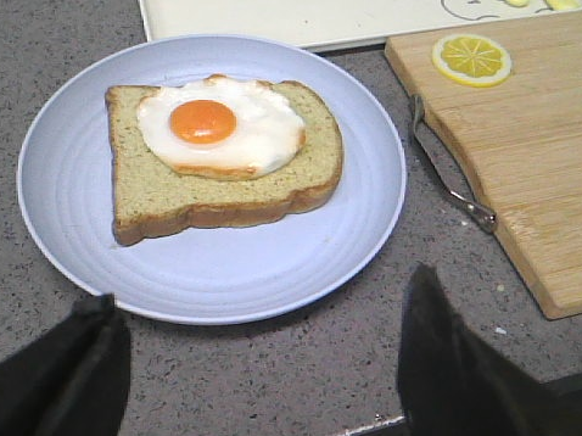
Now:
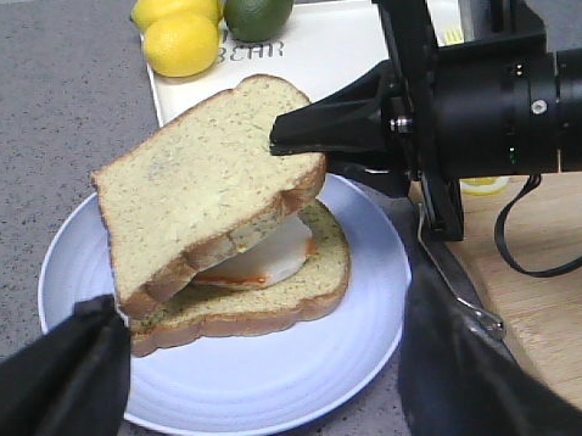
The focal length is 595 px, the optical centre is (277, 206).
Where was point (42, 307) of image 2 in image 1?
[21, 196]
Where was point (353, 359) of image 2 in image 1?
[343, 250]
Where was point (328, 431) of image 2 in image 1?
[314, 318]
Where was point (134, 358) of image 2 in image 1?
[119, 247]
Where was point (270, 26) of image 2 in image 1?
out of view
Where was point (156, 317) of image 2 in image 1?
[141, 206]
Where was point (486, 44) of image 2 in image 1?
moved
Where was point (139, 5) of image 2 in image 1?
out of view
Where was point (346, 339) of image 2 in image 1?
[336, 231]
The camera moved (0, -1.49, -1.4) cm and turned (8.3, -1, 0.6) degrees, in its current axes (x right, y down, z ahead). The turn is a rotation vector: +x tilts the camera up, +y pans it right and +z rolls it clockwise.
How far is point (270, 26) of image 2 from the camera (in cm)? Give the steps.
Same point in image 1: out of view, so can't triangulate
Depth ≈ 60.1 cm
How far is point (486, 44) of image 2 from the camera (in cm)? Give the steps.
Same point in image 1: it moved, so can't triangulate
Depth ≈ 27.2 cm
